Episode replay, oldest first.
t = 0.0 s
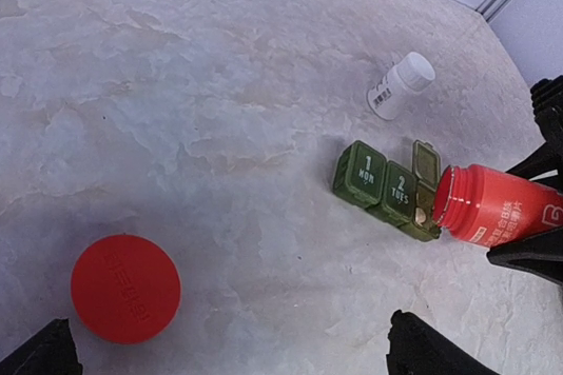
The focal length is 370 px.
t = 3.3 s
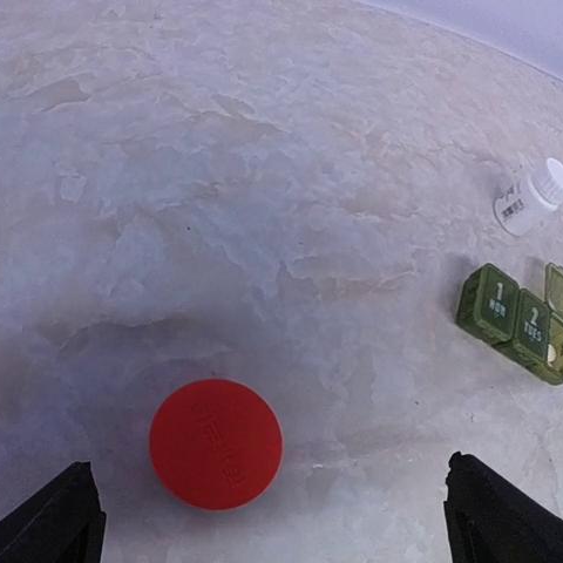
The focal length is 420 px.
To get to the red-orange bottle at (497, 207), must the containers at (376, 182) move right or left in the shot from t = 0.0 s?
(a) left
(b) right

(b) right

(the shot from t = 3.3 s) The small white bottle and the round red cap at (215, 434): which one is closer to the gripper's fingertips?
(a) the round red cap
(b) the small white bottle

(a) the round red cap

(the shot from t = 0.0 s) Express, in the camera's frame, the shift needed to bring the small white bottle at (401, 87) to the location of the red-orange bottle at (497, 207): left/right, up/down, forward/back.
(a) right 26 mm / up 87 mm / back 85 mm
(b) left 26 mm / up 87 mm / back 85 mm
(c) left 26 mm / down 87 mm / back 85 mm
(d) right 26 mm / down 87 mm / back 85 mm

(d) right 26 mm / down 87 mm / back 85 mm

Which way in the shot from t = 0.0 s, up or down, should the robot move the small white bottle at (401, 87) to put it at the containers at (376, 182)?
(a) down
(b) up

(a) down

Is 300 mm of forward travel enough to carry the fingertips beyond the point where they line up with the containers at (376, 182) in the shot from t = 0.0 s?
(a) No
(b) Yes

(b) Yes

